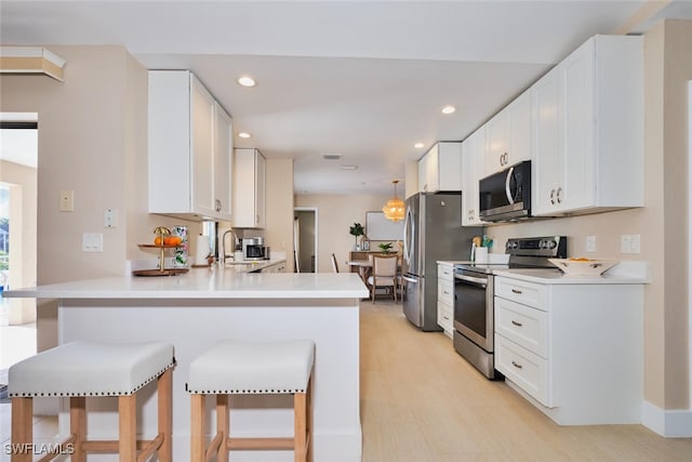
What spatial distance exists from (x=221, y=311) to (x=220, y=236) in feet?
10.5

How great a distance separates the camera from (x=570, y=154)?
7.06 feet

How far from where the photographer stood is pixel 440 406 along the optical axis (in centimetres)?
223

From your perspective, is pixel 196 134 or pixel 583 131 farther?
pixel 196 134

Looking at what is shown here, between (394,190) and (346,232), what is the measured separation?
64.9 inches

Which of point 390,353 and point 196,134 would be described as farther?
point 390,353

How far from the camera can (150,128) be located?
234cm

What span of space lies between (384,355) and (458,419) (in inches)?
47.8

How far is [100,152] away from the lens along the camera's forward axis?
6.78ft

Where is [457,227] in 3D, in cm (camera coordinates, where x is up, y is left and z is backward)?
(4, -132, -412)

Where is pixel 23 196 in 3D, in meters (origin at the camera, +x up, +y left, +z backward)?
(0.42, 3.94, -4.25)

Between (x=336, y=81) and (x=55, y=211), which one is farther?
(x=336, y=81)

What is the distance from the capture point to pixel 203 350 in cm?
164

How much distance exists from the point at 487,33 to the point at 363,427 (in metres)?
2.35

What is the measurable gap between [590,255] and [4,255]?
5893 mm

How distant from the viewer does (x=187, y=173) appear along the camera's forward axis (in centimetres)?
236

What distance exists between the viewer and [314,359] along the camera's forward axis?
5.07 ft

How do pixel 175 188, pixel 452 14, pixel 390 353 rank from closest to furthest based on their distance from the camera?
pixel 452 14, pixel 175 188, pixel 390 353

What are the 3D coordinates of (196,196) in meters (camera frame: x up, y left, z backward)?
(0.24, 1.05, -2.44)

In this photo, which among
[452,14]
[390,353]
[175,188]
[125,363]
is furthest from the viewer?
[390,353]

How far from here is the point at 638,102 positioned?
197cm

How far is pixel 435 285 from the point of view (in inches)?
160

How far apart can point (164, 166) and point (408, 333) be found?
120 inches
